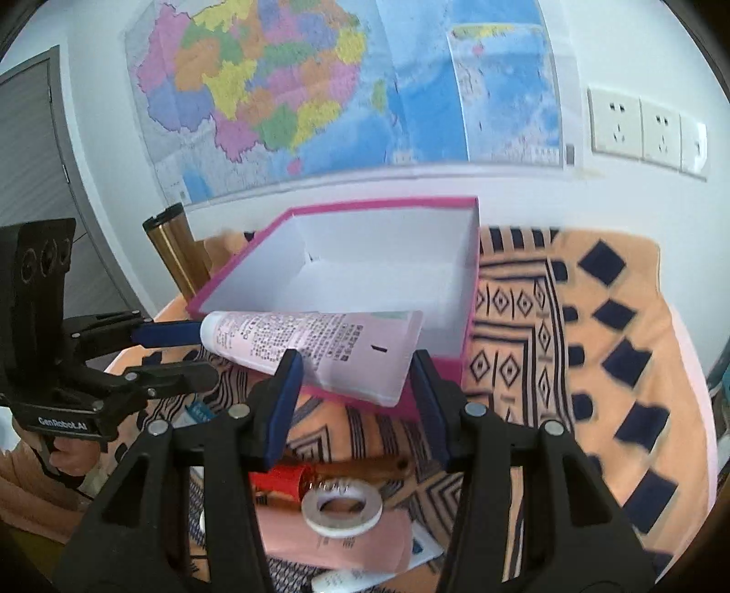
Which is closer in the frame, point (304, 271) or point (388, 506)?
point (388, 506)

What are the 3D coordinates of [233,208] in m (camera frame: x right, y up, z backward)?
(-0.257, 0.168, -0.548)

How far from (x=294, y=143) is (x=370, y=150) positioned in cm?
12.8

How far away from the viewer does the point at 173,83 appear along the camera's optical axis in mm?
393

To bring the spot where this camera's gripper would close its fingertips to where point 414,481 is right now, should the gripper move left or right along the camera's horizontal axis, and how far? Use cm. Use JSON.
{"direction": "right", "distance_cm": 4.7}

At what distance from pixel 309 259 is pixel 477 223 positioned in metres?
0.287

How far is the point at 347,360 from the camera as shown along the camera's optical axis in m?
0.112

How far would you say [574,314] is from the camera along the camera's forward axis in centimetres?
26.0

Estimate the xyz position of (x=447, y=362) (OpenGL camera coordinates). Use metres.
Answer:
(0.054, -0.044, -0.153)

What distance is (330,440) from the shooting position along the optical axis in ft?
0.754

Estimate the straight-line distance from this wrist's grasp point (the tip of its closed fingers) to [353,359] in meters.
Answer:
0.019

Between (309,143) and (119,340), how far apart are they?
0.371 meters

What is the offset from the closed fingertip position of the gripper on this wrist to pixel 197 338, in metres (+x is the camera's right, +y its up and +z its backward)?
(-0.113, 0.000, -0.049)

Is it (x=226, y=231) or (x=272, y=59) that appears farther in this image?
(x=226, y=231)

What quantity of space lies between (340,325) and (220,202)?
1.816 ft

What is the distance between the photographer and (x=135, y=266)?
1.097 meters

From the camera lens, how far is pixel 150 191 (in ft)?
2.155

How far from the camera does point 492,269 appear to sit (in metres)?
0.349

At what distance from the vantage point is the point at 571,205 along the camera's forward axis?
278 mm

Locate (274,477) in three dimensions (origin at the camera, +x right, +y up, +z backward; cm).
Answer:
(-6.1, -14.7, -17.5)

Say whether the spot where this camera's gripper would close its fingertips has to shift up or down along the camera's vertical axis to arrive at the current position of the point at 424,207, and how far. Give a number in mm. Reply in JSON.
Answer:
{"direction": "up", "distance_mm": 137}

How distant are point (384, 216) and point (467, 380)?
0.236 m

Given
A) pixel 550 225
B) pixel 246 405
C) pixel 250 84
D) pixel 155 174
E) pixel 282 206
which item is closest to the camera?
pixel 246 405

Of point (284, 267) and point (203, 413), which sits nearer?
point (203, 413)

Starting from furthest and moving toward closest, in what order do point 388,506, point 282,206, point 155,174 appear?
point 155,174 → point 282,206 → point 388,506

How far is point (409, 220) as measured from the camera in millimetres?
362

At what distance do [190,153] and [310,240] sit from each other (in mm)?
372
